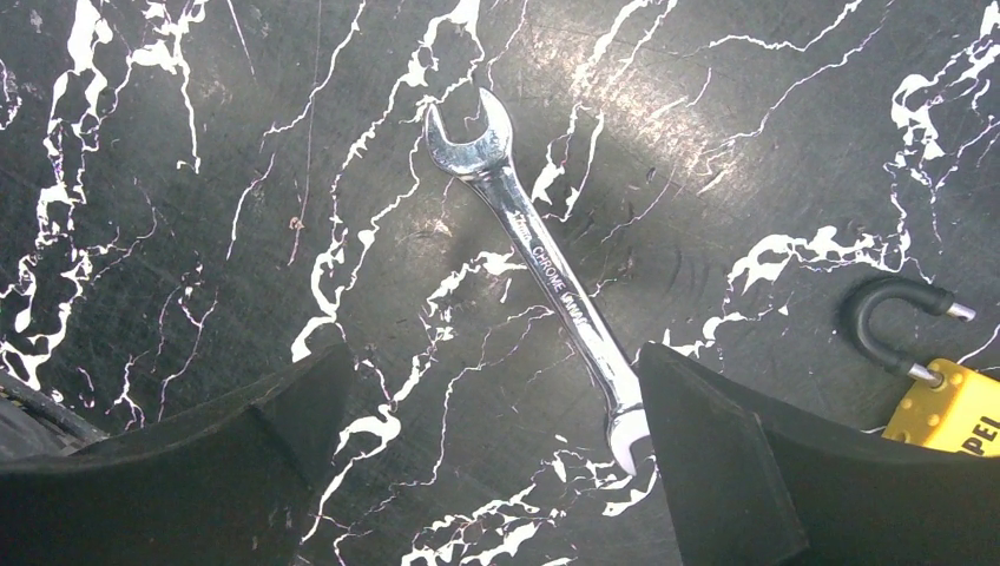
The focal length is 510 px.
### How far should the end effector advance along its axis to be level with the silver open-ended wrench at (531, 255)?
Looks like 6.3 cm.

### Is the pointing axis of your fingers within 5 cm of the silver open-ended wrench at (531, 255)?
Yes

### Fingertips to the yellow padlock at (953, 408): how far?
It's 17.7 cm.

